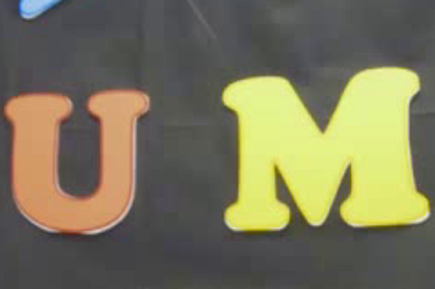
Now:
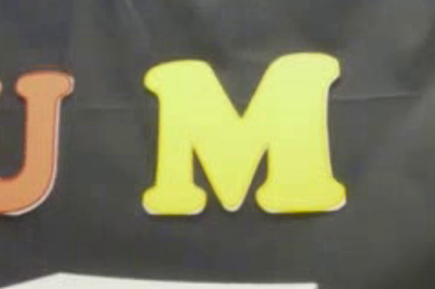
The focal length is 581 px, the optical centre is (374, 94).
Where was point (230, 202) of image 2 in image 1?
[314, 217]
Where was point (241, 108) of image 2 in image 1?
[322, 123]
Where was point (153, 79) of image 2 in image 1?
[231, 95]
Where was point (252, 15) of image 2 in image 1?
[328, 30]
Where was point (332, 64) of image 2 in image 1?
[411, 78]
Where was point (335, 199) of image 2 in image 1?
[419, 211]
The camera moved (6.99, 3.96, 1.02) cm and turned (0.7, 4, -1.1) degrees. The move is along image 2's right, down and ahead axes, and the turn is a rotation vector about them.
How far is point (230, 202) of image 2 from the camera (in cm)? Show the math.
Same point in image 1: (314, 217)
Lens distortion: too large to triangulate
Depth by eye ≈ 93.4 cm
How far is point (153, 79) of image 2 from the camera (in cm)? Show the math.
Same point in image 1: (231, 95)
Lens distortion: too large to triangulate
Depth by eye ≈ 99.1 cm
